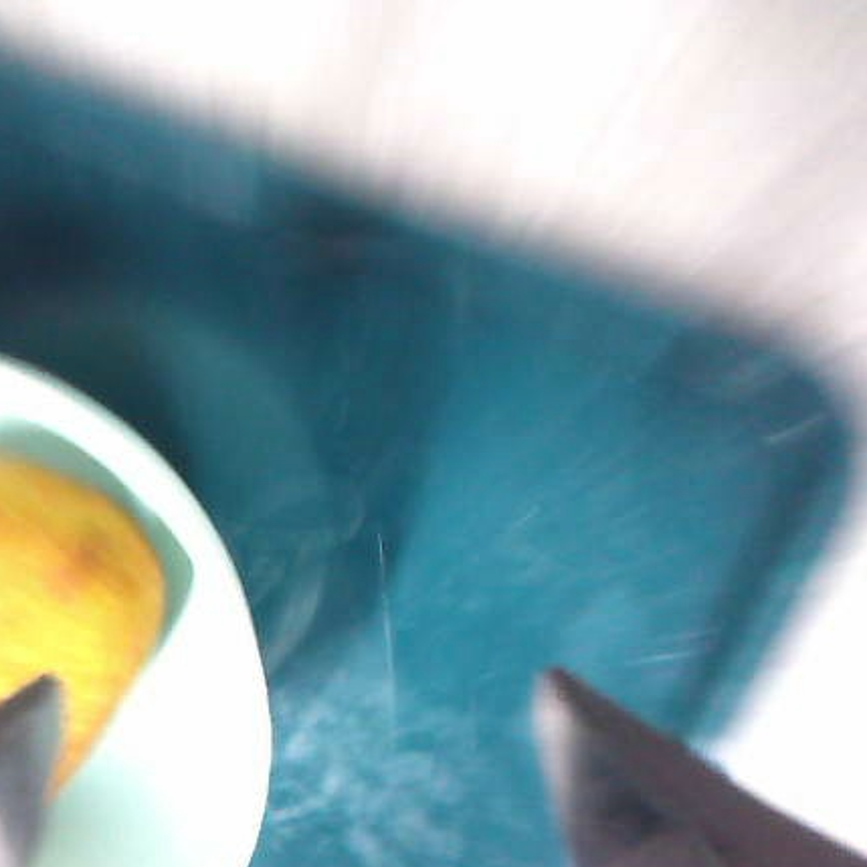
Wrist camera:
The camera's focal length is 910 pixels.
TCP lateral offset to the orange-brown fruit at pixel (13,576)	5 centimeters left
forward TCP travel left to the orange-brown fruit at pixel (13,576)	3 centimeters
